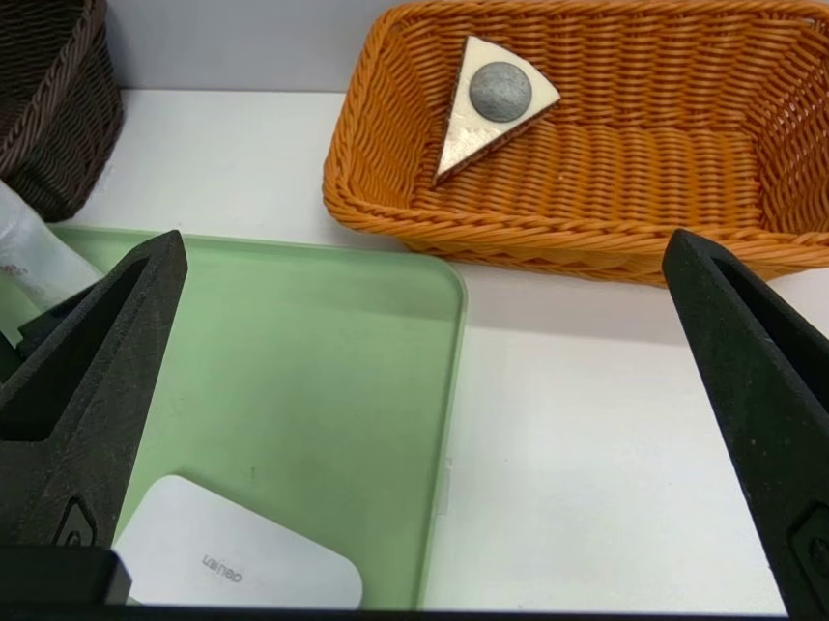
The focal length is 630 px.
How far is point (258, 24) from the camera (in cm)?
48.9
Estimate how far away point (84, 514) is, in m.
0.076
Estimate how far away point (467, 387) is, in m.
0.374
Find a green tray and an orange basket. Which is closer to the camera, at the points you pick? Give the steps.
Green tray: pixel (300, 411), depth ≈ 38.0 cm
Orange basket: pixel (717, 131), depth ≈ 43.2 cm
Depths: 38.0 < 43.2
Closer to the camera: green tray
